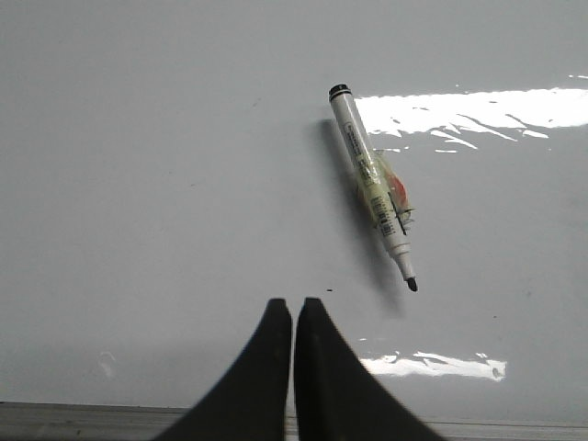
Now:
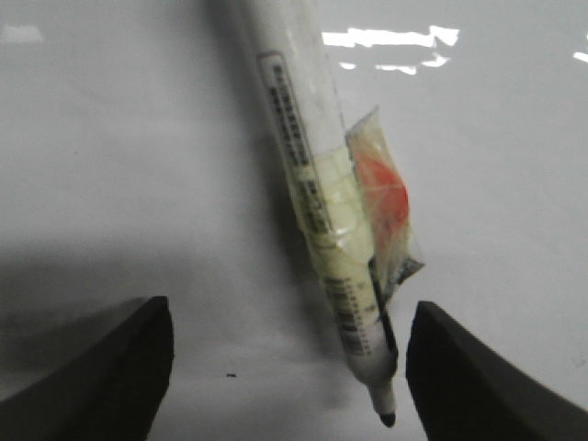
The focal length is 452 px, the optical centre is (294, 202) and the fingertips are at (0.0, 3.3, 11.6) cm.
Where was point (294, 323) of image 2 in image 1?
[361, 260]
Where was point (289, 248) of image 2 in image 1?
[357, 219]
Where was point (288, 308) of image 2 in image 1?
[358, 252]
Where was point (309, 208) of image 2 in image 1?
[362, 170]
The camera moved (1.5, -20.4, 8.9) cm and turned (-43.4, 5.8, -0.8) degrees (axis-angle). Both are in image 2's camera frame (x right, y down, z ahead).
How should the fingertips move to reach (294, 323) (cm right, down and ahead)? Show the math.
In image 1: (361, 260)
Lens distortion: small
With the camera's turn undone = (361, 260) rotated by (43.4, -5.8, 0.8) degrees = (324, -125)
Disparity in y = -125 - 323 = -448 px
Pixels from centre = -125 - 202 = -327 px
Depth = (focal length * move down - pixels from centre * move ahead) / disparity = (452 * (-20.4) - (-327) * 8.9) / (-448) = (-9220.8 - (-2910.3)) / (-448) = -6310.5 / (-448) = 14.1 cm
Right of the camera = (x - centre x) * depth / focal length = (294 - 294) * 14.1 / 452 = 0.0 cm
Down from the camera = (y - centre y) * depth / focal length = (323 - 202) * 14.1 / 452 = 3.8 cm
From the fingertips = (right, down, depth) - fingertips = (0.0, 3.8, 14.1) - (0.0, 3.3, 11.6) = (0.0, 0.5, 2.5) cm
Between the fingers? no
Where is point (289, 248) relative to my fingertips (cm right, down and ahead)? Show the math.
In image 1: (357, 219)
Lens distortion: small
With the camera's turn undone = (357, 219) rotated by (43.4, -5.8, 0.8) degrees = (324, -191)
Disparity in y = -191 - 248 = -439 px
Pixels from centre = -191 - 202 = -393 px
Depth = (focal length * move down - pixels from centre * move ahead) / disparity = (452 * (-20.4) - (-393) * 8.9) / (-439) = (-9220.8 - (-3497.7)) / (-439) = -5723.1 / (-439) = 13.0 cm
Right of the camera = (x - centre x) * depth / focal length = (289 - 294) * 13.0 / 452 = -0.1 cm
Down from the camera = (y - centre y) * depth / focal length = (248 - 202) * 13.0 / 452 = 1.3 cm
From the fingertips = (right, down, depth) - fingertips = (-0.1, 1.3, 13.0) - (0.0, 3.3, 11.6) = (-0.1, -2.0, 1.4) cm
Between the fingers? no
